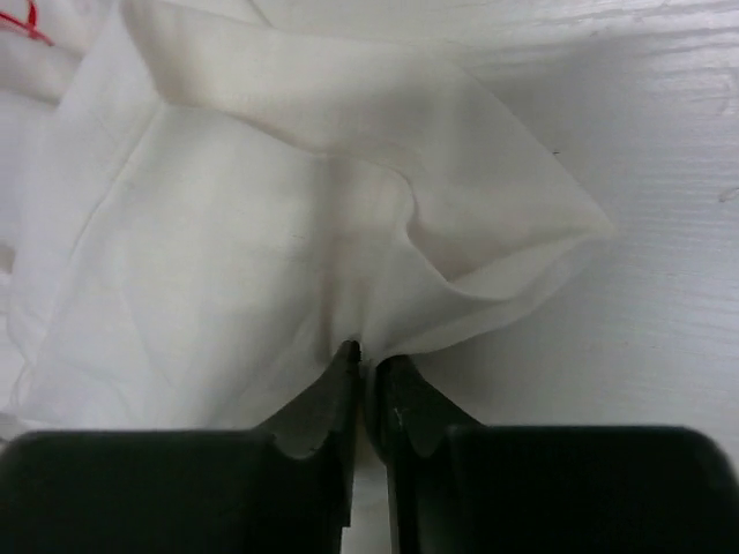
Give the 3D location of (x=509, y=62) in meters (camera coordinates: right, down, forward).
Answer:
(0.032, -0.051, 0.107)

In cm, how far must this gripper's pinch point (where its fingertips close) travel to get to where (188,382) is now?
6.4

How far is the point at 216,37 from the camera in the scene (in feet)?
0.426

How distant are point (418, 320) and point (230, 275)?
6.1 centimetres

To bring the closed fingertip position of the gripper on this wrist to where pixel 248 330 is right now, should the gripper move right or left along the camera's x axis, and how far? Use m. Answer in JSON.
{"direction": "left", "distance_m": 0.038}

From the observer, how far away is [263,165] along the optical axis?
132 mm

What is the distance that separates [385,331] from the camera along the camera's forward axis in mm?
128

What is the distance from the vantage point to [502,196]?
11.5 cm

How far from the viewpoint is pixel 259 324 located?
14.2 cm

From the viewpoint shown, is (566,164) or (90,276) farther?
(90,276)

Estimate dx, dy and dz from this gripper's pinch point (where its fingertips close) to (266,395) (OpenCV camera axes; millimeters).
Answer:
(-34, 15, 2)

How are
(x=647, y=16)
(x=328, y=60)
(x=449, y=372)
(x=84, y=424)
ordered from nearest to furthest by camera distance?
(x=647, y=16) < (x=328, y=60) < (x=449, y=372) < (x=84, y=424)

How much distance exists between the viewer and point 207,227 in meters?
0.143

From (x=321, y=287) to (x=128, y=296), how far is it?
0.244ft

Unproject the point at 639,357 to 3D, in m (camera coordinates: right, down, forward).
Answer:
(0.069, 0.020, 0.118)

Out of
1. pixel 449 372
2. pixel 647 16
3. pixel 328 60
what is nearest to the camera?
pixel 647 16

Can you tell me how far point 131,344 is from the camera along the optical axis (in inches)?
6.39

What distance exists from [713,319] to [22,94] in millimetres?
224

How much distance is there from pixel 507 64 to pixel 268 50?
0.215 ft

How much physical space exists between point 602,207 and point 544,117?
0.026 meters

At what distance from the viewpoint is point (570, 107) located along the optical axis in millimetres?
105

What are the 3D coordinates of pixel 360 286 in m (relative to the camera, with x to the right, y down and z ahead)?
(-0.004, 0.002, 0.132)

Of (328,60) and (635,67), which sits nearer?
(635,67)

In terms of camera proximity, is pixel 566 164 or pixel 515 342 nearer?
pixel 566 164

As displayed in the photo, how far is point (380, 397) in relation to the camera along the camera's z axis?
0.119m

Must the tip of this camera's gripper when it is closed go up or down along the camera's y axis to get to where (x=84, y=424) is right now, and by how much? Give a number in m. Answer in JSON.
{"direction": "down", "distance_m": 0.034}

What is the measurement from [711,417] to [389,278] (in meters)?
0.091
